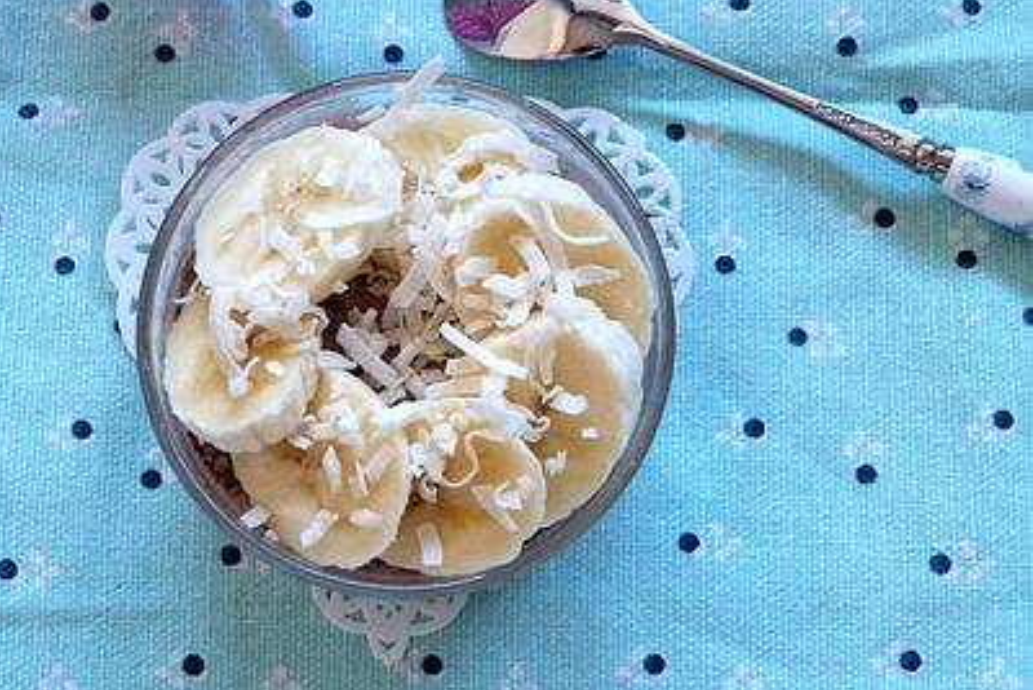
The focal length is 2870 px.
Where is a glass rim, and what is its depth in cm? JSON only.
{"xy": [360, 577], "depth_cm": 46.4}
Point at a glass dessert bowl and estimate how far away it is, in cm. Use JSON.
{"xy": [220, 466], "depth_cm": 46.8}
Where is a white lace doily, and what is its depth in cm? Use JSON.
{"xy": [205, 138], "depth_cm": 50.1}
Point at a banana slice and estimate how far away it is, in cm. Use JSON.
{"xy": [574, 396], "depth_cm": 45.2}
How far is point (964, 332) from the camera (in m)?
0.498
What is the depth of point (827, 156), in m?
0.504
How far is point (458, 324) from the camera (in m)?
0.460
